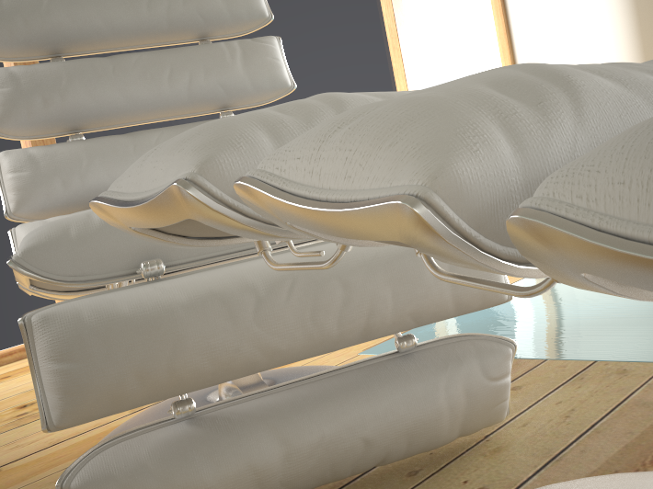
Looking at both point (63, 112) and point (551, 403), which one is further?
point (63, 112)

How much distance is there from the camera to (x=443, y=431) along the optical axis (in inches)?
39.2

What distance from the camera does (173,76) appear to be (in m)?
1.51

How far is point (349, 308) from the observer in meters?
0.92

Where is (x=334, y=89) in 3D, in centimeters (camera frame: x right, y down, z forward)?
(3, -67, 352)

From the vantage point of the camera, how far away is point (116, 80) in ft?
4.86

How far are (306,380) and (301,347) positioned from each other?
0.09 metres

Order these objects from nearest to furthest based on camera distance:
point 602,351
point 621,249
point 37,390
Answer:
1. point 621,249
2. point 37,390
3. point 602,351

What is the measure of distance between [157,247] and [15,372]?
1.52m

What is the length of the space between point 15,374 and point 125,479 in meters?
1.51

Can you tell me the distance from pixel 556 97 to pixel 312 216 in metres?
0.13

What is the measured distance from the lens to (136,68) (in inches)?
59.0

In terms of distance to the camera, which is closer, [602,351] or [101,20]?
[602,351]

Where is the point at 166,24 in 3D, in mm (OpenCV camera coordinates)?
(-306, -423, 1575)

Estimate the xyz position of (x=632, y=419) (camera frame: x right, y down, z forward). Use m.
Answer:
(0.39, 0.22, 1.03)

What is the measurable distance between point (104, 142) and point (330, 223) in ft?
3.86

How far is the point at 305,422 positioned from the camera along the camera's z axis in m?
0.94

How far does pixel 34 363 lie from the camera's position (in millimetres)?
845

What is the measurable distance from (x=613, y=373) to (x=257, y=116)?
0.92m

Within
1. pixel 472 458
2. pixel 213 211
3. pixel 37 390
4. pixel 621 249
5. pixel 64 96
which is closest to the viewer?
pixel 621 249

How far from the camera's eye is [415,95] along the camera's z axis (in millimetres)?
368

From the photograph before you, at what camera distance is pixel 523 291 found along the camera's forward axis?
1.30ft

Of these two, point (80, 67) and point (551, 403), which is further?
point (80, 67)
